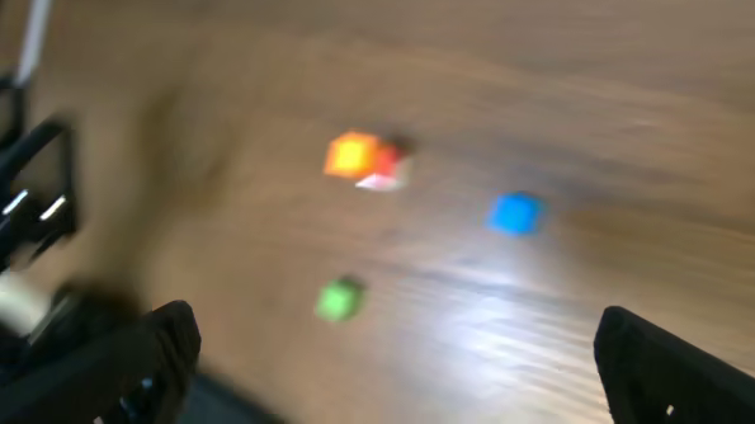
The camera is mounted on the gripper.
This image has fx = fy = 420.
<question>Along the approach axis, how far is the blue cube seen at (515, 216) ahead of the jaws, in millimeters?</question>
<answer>approximately 196 mm</answer>
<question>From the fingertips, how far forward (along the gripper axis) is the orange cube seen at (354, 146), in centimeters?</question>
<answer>approximately 23.0 cm</answer>
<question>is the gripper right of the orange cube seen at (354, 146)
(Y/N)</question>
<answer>Y</answer>
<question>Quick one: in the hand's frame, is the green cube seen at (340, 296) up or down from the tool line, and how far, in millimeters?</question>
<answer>177 mm down</answer>
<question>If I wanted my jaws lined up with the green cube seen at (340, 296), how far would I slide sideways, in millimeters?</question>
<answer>52 mm to the left</answer>
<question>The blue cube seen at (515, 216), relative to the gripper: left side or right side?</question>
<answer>right</answer>
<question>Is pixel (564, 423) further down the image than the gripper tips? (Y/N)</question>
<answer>Y</answer>
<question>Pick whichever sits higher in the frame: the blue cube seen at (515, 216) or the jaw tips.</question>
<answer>the blue cube seen at (515, 216)</answer>
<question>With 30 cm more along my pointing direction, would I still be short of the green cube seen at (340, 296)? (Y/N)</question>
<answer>N</answer>
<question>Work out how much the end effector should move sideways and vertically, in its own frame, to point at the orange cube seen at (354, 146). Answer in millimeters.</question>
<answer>35 mm to the left, then 43 mm down</answer>
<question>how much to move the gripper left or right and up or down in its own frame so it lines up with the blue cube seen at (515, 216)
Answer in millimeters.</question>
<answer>87 mm to the right, then 85 mm down</answer>
